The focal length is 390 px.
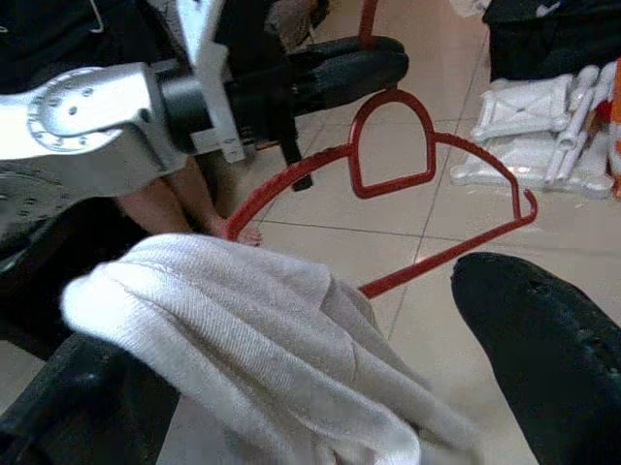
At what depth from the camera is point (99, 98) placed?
0.679 feet

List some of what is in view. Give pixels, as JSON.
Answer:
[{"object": "red hanger", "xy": [394, 160]}]

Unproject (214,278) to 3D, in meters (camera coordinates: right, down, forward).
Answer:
(-0.022, 0.012, 0.090)

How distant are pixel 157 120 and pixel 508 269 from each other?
0.621 feet

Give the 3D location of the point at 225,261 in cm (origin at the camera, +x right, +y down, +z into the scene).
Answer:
(-2.0, 0.8, 9.3)

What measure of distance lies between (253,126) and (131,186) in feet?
0.272

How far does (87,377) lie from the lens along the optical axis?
6.2 cm

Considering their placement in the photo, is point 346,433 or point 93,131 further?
point 93,131

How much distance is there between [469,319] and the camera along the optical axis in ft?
0.318

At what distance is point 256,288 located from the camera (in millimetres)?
97

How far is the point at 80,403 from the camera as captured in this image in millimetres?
61

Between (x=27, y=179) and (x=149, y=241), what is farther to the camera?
(x=27, y=179)

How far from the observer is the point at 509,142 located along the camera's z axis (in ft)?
3.616

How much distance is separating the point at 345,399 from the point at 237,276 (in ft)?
0.178

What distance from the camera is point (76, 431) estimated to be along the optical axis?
6.1 cm

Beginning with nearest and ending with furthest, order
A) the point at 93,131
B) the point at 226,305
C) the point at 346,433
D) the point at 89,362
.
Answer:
1. the point at 89,362
2. the point at 226,305
3. the point at 346,433
4. the point at 93,131

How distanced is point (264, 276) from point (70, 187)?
0.182 metres

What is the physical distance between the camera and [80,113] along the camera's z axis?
0.205 m
